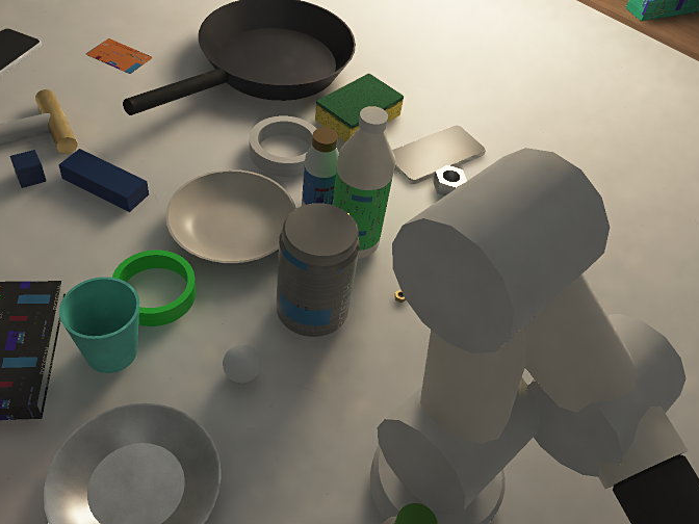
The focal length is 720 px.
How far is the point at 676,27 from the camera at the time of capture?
131.8 centimetres

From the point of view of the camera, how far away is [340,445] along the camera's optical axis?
0.724 m

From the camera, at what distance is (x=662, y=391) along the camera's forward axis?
590mm

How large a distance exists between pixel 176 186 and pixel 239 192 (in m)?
0.085

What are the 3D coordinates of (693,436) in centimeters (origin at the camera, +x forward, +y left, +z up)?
(77.4, -36.9, -18.7)

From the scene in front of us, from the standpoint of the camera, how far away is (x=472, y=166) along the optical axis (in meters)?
1.023

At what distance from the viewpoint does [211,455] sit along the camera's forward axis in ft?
2.237

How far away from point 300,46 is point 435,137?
29.2 centimetres

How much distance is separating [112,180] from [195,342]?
0.833ft

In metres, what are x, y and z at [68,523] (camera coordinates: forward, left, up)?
(0.632, 0.247, -0.230)

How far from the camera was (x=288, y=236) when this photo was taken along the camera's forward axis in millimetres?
714

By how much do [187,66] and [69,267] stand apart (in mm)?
420

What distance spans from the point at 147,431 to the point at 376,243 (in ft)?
1.147

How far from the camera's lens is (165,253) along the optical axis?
0.830 metres

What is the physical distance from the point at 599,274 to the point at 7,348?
0.692 metres

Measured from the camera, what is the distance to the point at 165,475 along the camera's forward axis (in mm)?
680

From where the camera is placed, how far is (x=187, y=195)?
2.954ft

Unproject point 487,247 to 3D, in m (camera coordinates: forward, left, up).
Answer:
(0.406, -0.078, 0.008)
